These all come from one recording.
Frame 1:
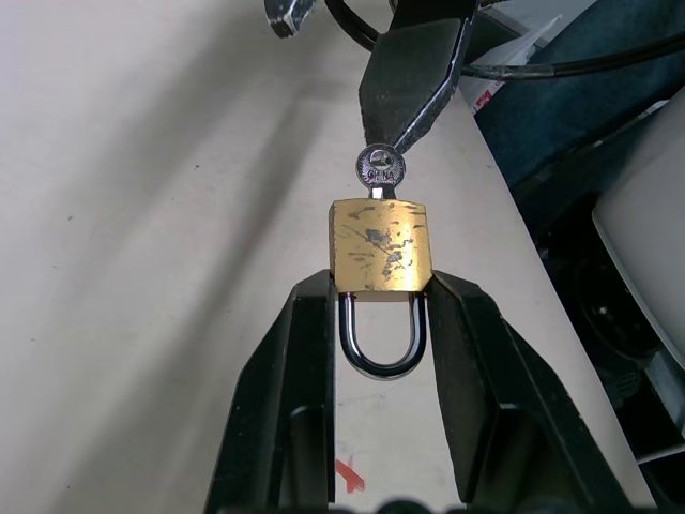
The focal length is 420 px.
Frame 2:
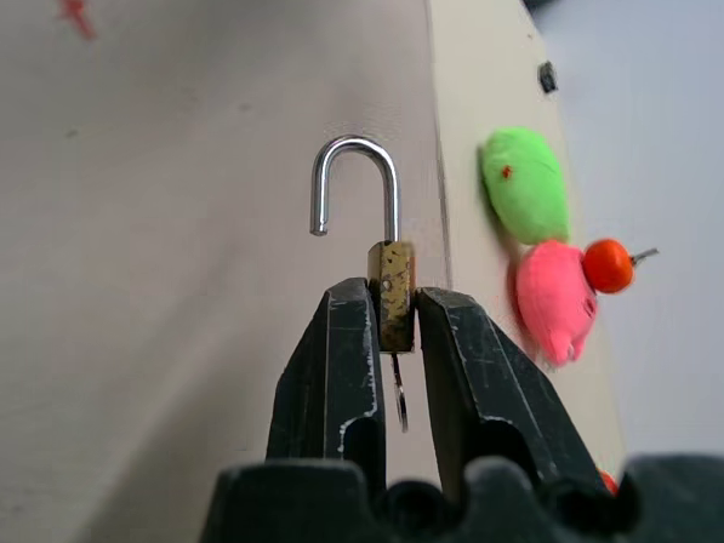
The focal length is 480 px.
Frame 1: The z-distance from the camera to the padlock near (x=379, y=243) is 9 cm.
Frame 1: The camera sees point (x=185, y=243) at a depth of 16 cm.
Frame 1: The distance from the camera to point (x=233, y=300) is 16 cm.
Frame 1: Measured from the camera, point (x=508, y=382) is 6 cm away.
